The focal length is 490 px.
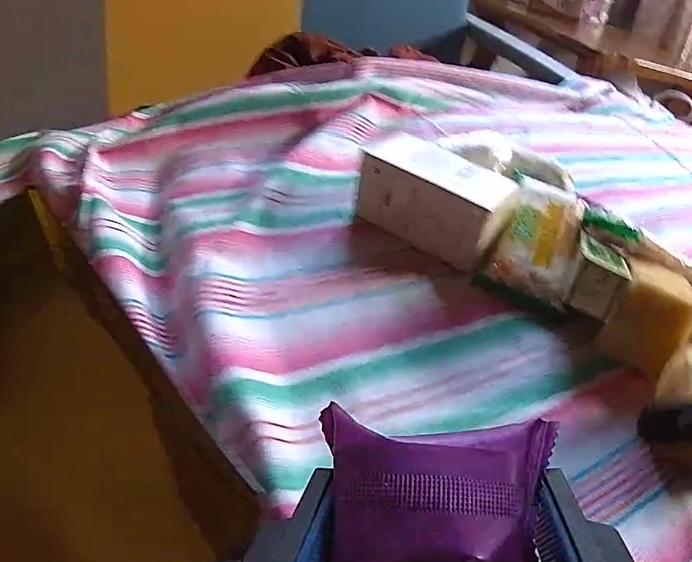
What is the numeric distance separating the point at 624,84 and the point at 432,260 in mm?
1009

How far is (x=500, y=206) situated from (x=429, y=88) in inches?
10.38

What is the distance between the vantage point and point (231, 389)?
21.1cm

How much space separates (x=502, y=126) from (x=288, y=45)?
1.154 feet

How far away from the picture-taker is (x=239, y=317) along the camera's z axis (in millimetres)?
254

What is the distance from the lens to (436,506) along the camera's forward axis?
0.293 feet

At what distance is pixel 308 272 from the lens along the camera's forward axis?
296 millimetres

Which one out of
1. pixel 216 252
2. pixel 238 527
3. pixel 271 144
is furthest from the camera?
pixel 271 144

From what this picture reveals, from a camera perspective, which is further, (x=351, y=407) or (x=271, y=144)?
(x=271, y=144)

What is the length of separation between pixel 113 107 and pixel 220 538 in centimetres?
89.2

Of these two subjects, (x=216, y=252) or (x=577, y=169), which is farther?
(x=577, y=169)

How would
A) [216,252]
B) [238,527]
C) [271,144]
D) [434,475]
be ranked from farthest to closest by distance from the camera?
[271,144] → [216,252] → [238,527] → [434,475]

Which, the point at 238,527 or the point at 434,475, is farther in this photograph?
the point at 238,527

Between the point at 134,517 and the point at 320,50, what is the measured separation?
0.655 meters

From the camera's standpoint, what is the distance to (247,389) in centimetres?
21.2

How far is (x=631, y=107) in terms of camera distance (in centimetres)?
68.6

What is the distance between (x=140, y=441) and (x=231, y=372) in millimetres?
56

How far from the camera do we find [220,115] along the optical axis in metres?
0.417

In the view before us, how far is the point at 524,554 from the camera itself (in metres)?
0.085

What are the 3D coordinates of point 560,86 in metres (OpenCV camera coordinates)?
(0.340, -0.339, 0.724)

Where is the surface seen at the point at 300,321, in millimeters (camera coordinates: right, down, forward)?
(-25, 21, 265)

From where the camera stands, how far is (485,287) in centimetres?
29.8

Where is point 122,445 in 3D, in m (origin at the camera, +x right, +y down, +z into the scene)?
(-0.109, 0.072, 0.207)
